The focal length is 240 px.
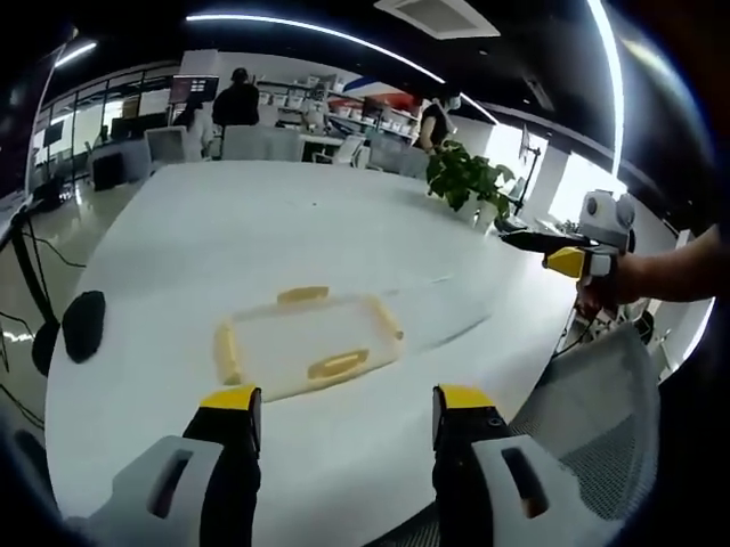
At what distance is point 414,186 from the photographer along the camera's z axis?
1.142 meters

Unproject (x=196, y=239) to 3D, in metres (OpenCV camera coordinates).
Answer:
(-0.276, -0.063, 0.341)

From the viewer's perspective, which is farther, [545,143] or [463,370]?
[545,143]

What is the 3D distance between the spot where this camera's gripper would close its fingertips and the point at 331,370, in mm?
89

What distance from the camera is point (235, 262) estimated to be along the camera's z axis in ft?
1.045

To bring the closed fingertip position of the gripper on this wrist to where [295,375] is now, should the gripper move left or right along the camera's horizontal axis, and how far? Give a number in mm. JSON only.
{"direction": "left", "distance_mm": 56}

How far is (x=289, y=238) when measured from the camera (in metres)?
0.411

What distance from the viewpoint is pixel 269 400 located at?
17.9 cm

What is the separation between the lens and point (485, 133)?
4.239 metres

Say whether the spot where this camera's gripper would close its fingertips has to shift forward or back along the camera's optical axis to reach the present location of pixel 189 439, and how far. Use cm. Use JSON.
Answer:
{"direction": "back", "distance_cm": 7.2}

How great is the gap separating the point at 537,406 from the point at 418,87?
230.38 inches

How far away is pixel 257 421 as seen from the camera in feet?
0.278

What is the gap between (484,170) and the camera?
0.724 m

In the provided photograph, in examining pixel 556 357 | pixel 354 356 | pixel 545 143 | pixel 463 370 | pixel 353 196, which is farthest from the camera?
pixel 545 143

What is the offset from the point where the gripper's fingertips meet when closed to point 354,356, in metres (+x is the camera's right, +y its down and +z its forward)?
(-0.002, 0.021, 0.086)

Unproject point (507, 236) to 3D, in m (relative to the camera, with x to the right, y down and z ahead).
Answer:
(0.205, -0.056, 0.287)

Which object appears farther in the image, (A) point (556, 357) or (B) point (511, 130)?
(B) point (511, 130)

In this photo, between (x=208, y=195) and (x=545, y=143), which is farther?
(x=545, y=143)

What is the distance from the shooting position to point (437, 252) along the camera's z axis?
519mm

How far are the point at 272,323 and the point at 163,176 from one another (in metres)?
0.817

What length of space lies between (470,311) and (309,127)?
4.652m

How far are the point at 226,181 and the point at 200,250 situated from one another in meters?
0.423

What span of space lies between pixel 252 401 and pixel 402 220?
1.997ft

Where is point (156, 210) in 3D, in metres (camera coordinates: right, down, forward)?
(-0.462, -0.152, 0.392)

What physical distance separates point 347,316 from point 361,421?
0.435 ft

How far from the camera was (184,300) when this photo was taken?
9.27 inches

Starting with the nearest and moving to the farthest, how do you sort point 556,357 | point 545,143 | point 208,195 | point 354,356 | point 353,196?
point 354,356, point 556,357, point 208,195, point 353,196, point 545,143
